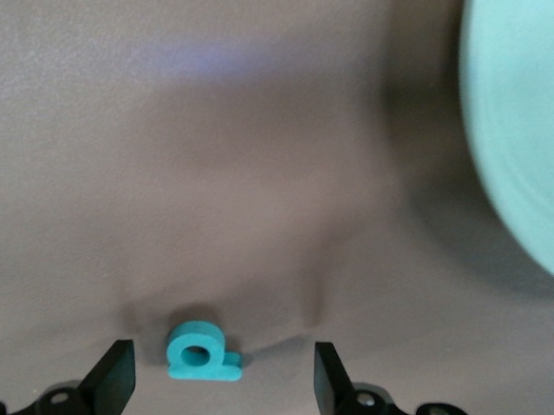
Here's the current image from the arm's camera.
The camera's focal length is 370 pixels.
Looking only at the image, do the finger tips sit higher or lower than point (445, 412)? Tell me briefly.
The finger tips are higher in the image.
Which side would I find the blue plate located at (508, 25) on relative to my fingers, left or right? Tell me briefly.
In this image, the blue plate located at (508, 25) sits on the gripper's right.
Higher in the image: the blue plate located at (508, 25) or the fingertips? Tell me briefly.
The blue plate located at (508, 25) is higher in the image.
